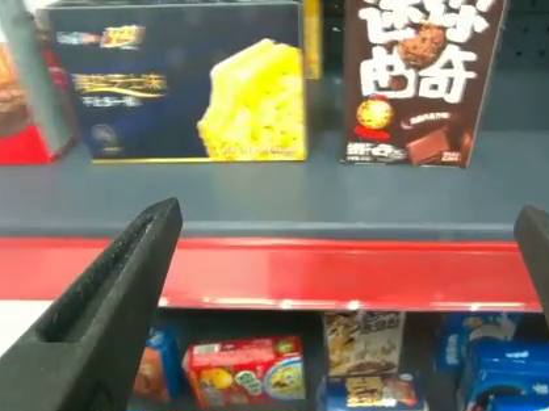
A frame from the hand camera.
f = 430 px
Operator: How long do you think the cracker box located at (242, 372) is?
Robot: I'd guess 15.7 centimeters.
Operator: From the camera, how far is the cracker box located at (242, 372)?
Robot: It's roughly 59.2 centimeters from the lens.
